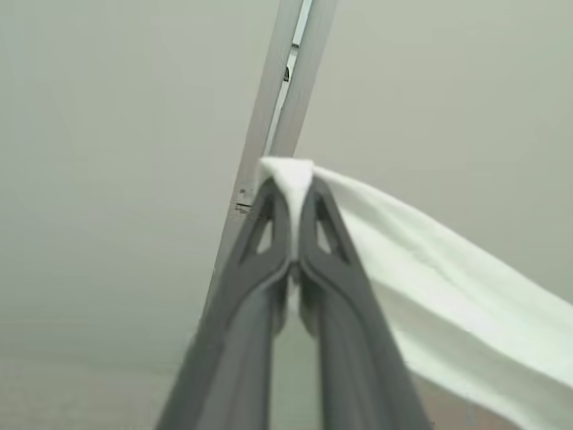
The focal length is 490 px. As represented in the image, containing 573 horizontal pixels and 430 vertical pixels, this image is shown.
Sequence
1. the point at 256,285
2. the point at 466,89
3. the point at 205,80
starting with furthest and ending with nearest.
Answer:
the point at 466,89
the point at 205,80
the point at 256,285

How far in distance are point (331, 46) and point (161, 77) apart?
260mm

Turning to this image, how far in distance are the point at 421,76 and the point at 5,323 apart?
2.502 ft

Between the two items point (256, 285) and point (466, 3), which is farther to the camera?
point (466, 3)

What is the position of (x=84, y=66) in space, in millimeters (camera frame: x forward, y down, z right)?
(652, -210, -285)

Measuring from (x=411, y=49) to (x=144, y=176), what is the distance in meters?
0.460

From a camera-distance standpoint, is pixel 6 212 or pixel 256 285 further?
pixel 6 212

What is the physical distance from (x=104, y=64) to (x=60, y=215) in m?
0.235

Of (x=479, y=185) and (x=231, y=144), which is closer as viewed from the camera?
(x=231, y=144)

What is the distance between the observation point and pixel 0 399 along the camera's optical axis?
1.355 ft

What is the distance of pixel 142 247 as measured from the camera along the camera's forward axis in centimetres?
75.3

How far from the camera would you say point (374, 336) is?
6.8cm

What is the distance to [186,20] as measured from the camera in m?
0.658

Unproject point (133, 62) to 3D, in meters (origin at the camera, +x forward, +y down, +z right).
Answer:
(0.663, -0.218, -0.218)

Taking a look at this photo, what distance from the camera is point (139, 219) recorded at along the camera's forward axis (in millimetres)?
738

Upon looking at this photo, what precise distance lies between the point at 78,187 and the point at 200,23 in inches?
11.93

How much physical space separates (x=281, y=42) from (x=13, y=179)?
441mm

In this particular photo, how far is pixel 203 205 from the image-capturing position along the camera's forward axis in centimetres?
75.0

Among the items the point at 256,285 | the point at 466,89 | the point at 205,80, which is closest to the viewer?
the point at 256,285

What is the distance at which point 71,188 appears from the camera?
70.4 centimetres

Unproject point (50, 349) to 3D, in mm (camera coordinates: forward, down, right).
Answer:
(771, 212, -372)

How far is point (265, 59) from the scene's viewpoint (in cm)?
69.8

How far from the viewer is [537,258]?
35.50 inches
